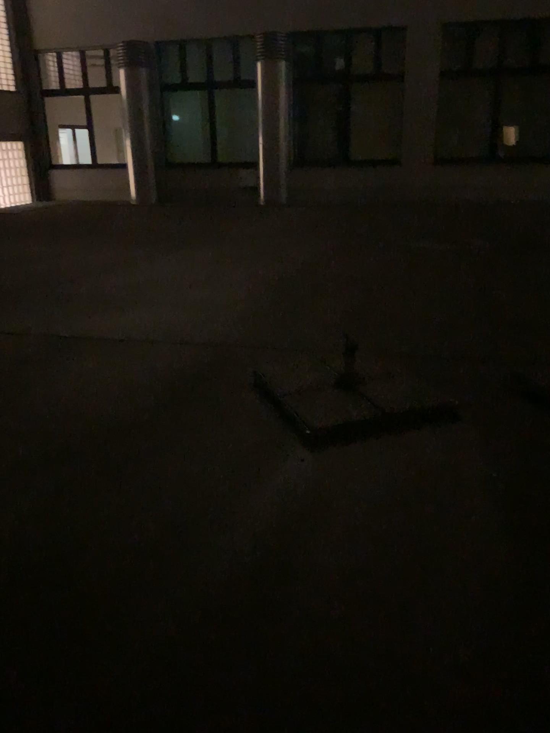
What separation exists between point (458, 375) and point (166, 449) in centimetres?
183

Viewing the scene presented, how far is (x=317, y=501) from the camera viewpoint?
2496 mm

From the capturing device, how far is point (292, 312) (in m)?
4.98

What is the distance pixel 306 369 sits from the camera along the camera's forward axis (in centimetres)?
360

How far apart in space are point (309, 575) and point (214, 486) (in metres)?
0.68

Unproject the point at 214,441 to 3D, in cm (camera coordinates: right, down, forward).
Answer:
(-29, 41, 299)

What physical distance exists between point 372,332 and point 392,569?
254 cm

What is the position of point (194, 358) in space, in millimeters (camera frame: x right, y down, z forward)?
(-526, -4, 4051)

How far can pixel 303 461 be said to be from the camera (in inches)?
110

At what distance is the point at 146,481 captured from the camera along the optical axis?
268 centimetres

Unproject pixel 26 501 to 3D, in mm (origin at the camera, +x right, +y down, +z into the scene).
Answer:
(-1041, 599, 2555)

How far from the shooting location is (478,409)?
10.6 feet

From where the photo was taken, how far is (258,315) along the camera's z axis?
4.93 m

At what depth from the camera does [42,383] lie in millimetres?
3713

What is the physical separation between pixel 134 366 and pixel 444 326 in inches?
90.2

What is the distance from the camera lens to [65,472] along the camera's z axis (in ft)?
9.04
